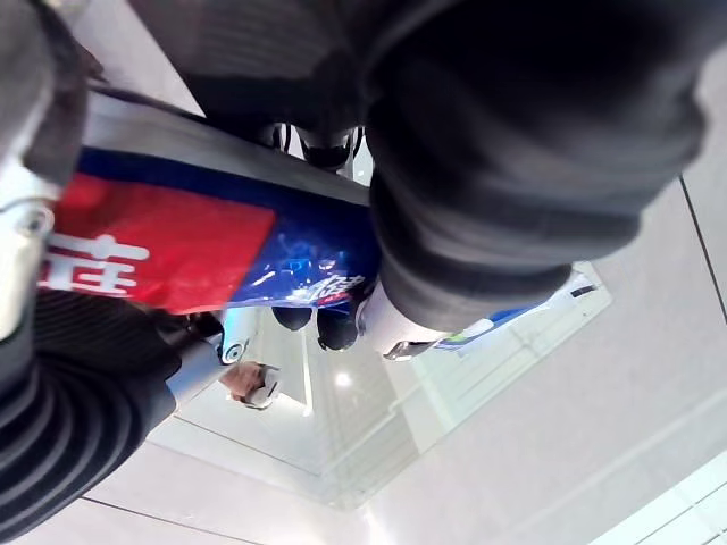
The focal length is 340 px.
Query: Quick one: how much further out is the spot at pixel (122, 316) than the spot at pixel (220, 218), in cm? Just the number.
Result: 2.3
Query: In the actual world, the spot at pixel (218, 275) is how far from the spot at pixel (122, 316), in cm? Just the number.
Result: 4.1
Query: What is the depth value of the spot at pixel (22, 383), in cm? Just the number.
Result: 6.6
Query: What's the depth to the spot at pixel (168, 326), in cm? Just the number.
Result: 11.4
Query: The spot at pixel (218, 275) is how far from the camera, in cm? Just the number.
Result: 8.5
Query: Measure the straight-line distance from the spot at pixel (523, 220) to the spot at pixel (46, 379). In cm, please. Just the number.
Result: 10.4
